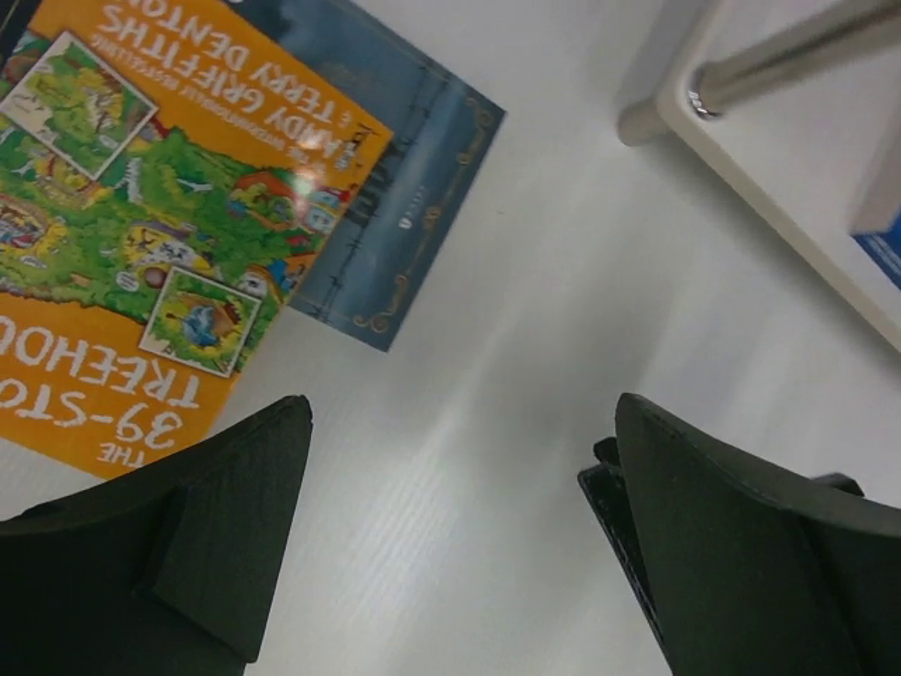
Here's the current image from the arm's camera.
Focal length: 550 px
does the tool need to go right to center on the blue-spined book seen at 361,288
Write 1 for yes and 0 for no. 0
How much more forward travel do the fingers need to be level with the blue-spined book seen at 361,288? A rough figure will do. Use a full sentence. Along the gripper's pointing direction, the blue-spined book seen at 361,288 lies ahead of the fingertips by 5 inches.
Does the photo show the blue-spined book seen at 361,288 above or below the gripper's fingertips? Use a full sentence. In the photo, the blue-spined book seen at 361,288 is above the gripper's fingertips.
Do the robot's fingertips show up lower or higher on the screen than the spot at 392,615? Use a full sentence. The robot's fingertips are higher in the photo.
